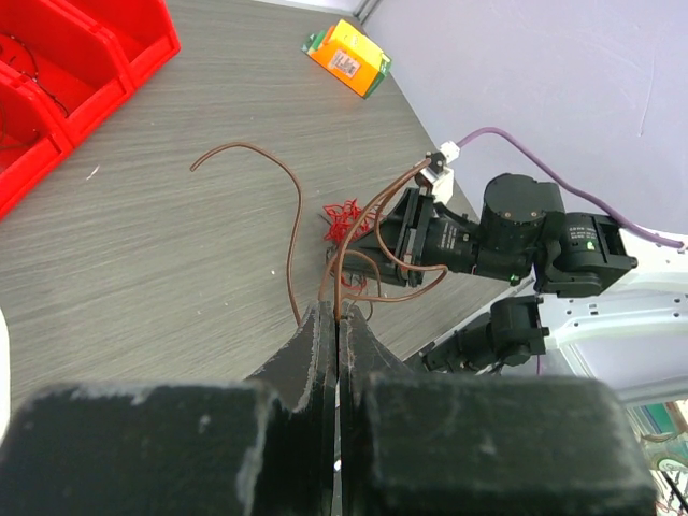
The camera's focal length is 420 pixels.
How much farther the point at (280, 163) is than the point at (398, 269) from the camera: nineteen centimetres.
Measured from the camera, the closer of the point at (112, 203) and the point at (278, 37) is the point at (112, 203).
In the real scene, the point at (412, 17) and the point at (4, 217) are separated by eighty-seven centimetres, point to point.
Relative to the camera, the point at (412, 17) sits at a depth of ninety-three centimetres.
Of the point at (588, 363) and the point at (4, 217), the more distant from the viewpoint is the point at (588, 363).
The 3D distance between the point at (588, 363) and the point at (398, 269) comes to sixty-three centimetres.
